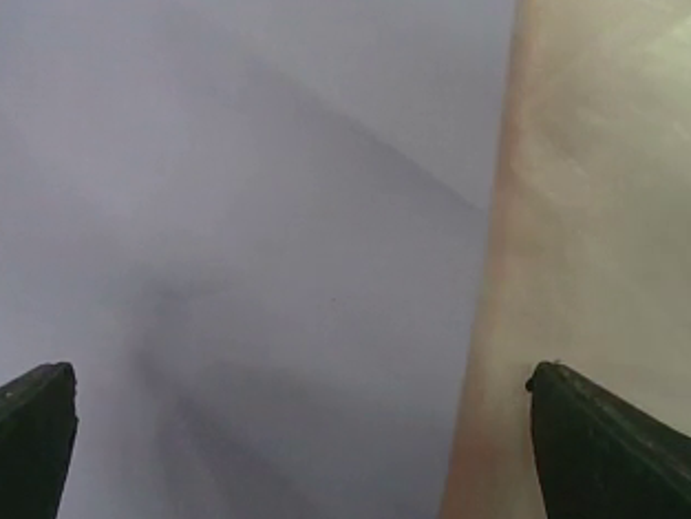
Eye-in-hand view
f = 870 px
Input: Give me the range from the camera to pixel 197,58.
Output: Around 17.5 cm.
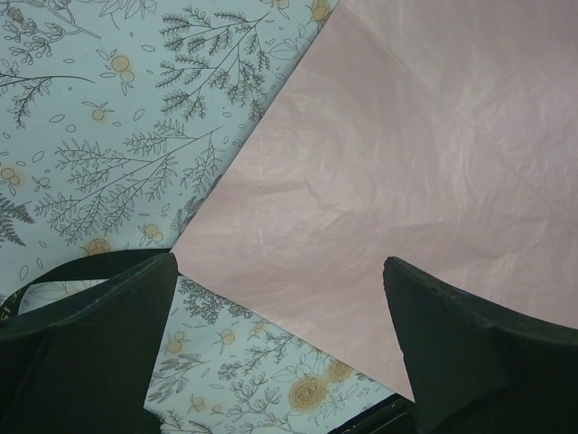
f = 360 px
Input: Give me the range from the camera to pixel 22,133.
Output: Around 25.8 cm.
